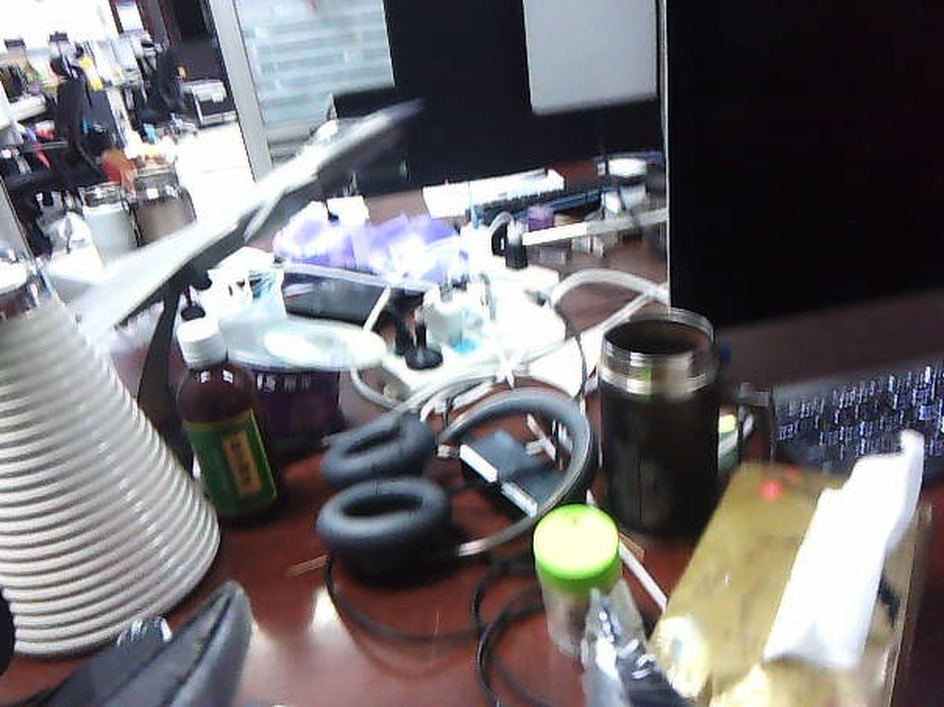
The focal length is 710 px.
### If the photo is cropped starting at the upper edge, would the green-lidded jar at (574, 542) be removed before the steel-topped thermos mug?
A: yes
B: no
B

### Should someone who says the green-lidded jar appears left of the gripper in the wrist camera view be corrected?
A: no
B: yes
B

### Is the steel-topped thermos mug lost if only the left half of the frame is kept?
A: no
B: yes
B

